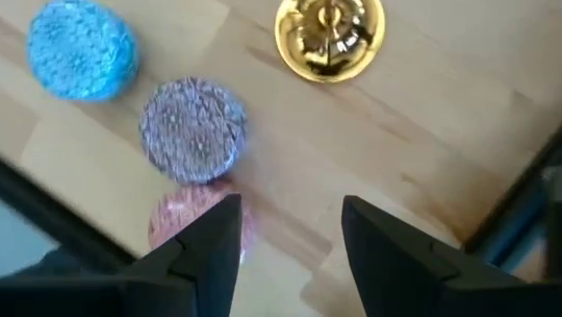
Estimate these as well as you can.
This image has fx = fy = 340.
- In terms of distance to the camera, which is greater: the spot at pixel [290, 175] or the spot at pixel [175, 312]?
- the spot at pixel [290, 175]
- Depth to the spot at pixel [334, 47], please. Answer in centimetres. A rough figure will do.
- 21 cm
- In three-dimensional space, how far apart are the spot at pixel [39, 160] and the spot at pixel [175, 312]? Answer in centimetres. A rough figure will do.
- 27 cm
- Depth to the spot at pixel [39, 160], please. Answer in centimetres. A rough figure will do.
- 25 cm
